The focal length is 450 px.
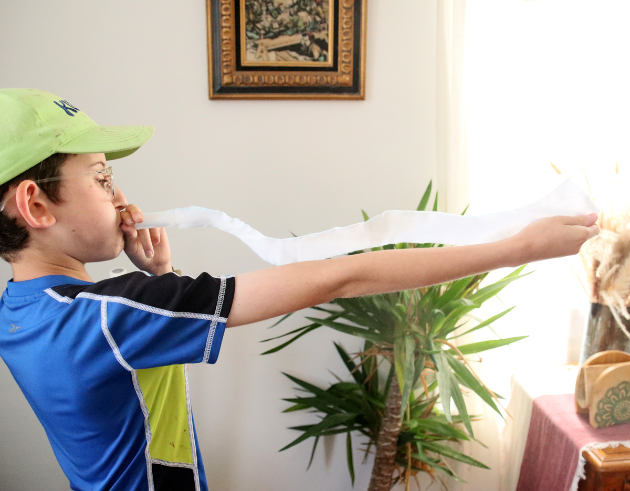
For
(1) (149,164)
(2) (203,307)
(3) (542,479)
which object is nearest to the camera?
(2) (203,307)

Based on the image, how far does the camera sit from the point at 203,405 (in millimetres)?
2002

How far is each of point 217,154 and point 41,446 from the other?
5.02 feet

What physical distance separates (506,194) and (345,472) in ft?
4.66

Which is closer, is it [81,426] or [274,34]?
[81,426]

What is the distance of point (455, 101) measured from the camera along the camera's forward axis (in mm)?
1657

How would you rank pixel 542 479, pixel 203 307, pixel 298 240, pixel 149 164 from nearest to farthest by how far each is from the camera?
pixel 203 307 < pixel 298 240 < pixel 542 479 < pixel 149 164

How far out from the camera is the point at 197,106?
1.78 metres

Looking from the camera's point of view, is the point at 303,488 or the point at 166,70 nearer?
the point at 166,70

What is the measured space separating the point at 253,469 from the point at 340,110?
1633 mm

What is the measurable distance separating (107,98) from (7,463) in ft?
5.54

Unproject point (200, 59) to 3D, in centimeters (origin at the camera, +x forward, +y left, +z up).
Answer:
(175, 44, 72)

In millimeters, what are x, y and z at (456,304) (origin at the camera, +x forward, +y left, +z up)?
(1481, -462, -194)

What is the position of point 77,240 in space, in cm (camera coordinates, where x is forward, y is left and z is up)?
(80, 42, 1)

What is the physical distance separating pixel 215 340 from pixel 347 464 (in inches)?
65.2

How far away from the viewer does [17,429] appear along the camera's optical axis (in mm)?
2012

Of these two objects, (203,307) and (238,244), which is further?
(238,244)

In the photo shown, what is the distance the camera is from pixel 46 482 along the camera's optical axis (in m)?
2.07

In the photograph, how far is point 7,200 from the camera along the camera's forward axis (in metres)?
0.74

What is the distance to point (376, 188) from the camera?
1864 millimetres

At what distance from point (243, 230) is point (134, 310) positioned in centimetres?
32

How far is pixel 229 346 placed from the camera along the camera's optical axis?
194 centimetres

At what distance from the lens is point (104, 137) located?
31.5 inches
